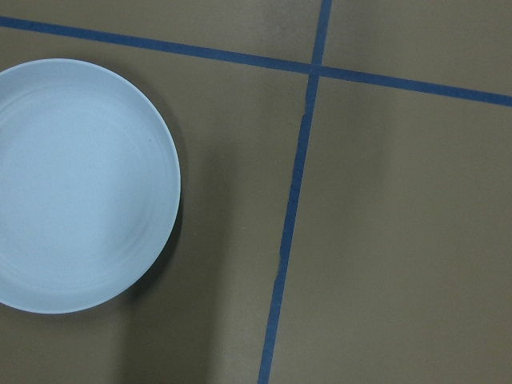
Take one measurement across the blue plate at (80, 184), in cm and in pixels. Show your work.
Actual size ≈ 22.3 cm
Opposite edges: (90, 63), (90, 307)
Apparent size = 307 - 63 = 244 px
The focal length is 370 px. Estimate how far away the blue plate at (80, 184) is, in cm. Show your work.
Depth = focal length · actual size / apparent size = 370 · 22.3 / 244 = 33.8 cm
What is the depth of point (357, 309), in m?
0.353
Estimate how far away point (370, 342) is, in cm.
35.2
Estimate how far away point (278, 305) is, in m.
0.354
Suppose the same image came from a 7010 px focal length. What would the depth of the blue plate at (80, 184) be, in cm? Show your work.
Depth = focal length · actual size / apparent size = 7010 · 22.3 / 244 = 640.7 cm
